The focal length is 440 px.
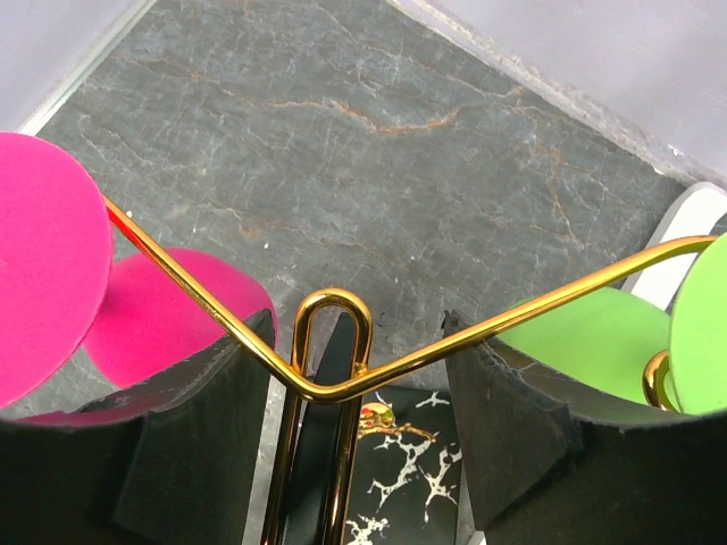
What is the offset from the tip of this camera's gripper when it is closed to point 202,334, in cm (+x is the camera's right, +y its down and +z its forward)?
(-6.9, 1.0, 4.4)

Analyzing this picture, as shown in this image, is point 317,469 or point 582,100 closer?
point 317,469

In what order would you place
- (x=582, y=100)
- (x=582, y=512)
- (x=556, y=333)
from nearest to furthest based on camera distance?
(x=582, y=512) → (x=556, y=333) → (x=582, y=100)

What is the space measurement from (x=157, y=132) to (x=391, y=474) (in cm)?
38.9

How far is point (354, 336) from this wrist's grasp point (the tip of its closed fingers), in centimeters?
1.8

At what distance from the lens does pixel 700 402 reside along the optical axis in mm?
98

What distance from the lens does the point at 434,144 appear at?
408 millimetres

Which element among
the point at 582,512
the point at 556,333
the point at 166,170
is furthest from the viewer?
the point at 166,170

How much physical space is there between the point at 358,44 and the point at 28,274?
40.9cm

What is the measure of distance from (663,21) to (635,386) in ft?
0.823

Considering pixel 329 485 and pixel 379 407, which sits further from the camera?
pixel 379 407

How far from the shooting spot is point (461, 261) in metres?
0.385

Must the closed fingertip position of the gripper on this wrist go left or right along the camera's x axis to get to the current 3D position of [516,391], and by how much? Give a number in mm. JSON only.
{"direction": "right", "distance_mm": 31}

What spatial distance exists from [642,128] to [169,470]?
0.424 metres

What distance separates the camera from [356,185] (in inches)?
16.10

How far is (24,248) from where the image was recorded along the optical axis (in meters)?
0.107

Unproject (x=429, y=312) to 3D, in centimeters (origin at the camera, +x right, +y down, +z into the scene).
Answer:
(5.7, 3.3, 38.0)

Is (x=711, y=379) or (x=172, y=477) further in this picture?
(x=711, y=379)

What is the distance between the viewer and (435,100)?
1.366 feet

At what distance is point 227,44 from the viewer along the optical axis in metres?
0.454

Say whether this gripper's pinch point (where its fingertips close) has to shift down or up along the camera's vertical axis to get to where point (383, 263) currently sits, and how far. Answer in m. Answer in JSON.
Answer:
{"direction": "up", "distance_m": 0.026}

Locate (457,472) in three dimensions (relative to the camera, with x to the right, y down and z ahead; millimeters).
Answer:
(72, 153, 338)

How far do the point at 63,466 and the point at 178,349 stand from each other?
14.8cm

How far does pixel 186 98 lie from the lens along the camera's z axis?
0.447m

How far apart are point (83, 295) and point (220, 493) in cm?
5.6

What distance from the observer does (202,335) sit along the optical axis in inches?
7.64

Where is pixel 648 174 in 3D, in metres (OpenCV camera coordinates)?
(0.248, -0.087, 0.382)
